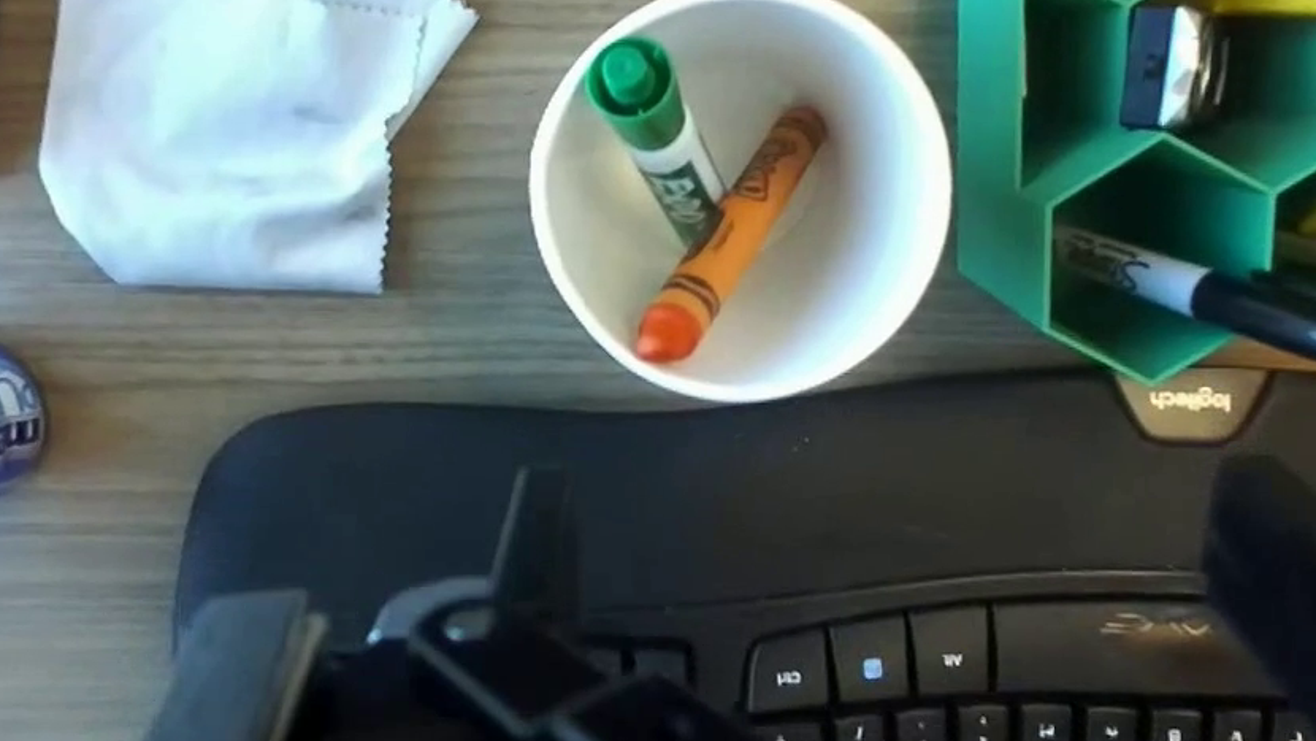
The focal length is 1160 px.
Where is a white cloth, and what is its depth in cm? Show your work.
Pixel: (230, 115)
Edges: (55, 47), (424, 92)
Span in the image = √((424 - 55)² + (92 - 47)²) = 372 px
Actual span ≈ 10.9 cm
Depth = focal length × actual span / span in the image = 1160 × 10.9 / 372 = 34.0 cm
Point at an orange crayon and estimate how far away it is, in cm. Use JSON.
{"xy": [742, 227], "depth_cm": 28.2}
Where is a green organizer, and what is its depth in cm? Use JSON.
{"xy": [998, 99], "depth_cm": 30.4}
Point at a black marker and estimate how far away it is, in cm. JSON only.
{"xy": [1307, 324], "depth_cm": 25.6}
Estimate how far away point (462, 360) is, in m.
0.369
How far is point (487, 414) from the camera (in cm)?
36.2
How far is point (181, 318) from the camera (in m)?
0.367
